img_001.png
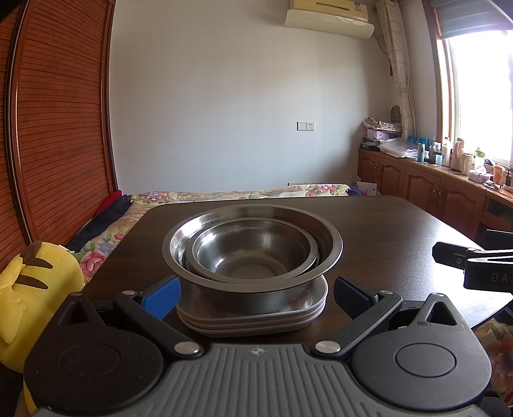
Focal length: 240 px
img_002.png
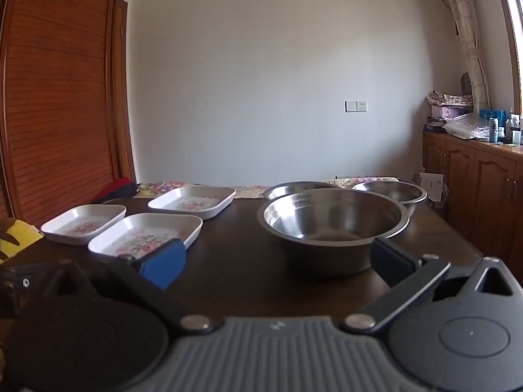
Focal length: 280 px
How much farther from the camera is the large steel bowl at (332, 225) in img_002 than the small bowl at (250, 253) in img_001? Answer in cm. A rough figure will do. 10 centimetres.
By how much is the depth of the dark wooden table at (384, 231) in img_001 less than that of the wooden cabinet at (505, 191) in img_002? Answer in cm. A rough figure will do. 70 centimetres.
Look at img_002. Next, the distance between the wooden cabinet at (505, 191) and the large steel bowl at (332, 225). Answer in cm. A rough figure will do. Approximately 134 centimetres.
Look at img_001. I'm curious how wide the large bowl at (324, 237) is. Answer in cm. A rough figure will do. Approximately 15 centimetres.
